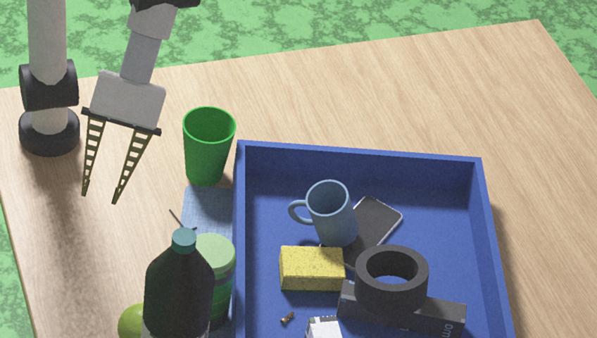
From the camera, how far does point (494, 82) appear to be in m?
2.27

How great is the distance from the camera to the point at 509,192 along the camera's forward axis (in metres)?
2.07

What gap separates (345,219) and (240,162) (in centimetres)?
19.7

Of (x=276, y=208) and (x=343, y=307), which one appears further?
(x=276, y=208)

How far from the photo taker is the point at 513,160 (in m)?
2.13

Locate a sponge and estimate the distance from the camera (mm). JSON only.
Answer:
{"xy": [311, 270], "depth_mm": 1841}

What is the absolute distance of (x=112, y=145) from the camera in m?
2.03

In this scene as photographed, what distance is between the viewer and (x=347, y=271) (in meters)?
1.90

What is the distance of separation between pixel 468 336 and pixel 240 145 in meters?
0.47

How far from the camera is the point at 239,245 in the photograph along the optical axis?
1.81 meters

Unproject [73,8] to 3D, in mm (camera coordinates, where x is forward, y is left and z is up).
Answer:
(3339, 609, 435)

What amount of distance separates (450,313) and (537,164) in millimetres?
431

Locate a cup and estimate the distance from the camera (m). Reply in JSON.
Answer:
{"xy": [205, 154], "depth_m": 1.924}

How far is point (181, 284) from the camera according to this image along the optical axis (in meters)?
1.51

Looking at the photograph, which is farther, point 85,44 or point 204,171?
point 85,44

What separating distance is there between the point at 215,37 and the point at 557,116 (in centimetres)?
132.8

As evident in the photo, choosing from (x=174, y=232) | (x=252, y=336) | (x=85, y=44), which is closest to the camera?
(x=174, y=232)

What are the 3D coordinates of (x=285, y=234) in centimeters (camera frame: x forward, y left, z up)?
(193.7, 2.0, -10.2)

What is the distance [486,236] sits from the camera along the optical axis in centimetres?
190.6
